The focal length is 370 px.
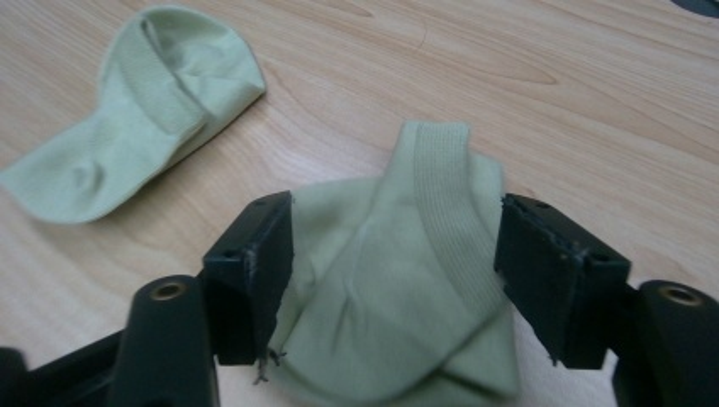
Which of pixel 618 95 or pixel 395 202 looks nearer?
pixel 395 202

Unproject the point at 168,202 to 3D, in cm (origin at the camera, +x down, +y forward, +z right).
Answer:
(-0.1, 14.7, -7.6)

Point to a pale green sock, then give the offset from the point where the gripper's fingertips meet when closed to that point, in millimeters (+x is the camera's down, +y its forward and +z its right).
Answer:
(399, 297), offset (17, -14, 2)

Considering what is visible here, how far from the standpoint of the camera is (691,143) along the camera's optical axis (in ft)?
0.48

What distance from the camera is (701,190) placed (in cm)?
13.5

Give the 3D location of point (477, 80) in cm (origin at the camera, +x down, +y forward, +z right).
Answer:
(-5.7, 16.9, 5.5)

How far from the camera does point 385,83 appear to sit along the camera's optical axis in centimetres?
17.1

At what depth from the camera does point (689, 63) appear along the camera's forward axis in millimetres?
166

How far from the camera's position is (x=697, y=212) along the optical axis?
131mm

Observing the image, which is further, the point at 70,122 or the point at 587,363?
the point at 70,122

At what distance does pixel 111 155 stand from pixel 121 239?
0.111 ft

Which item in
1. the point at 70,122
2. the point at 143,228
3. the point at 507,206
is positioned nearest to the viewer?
the point at 507,206

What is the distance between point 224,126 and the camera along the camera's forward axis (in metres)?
0.16

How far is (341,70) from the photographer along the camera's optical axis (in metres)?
0.18

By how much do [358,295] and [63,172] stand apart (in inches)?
4.89

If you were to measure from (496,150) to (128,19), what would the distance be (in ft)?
0.71

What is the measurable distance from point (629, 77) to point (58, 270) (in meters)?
0.25

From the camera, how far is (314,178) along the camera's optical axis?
0.483 ft
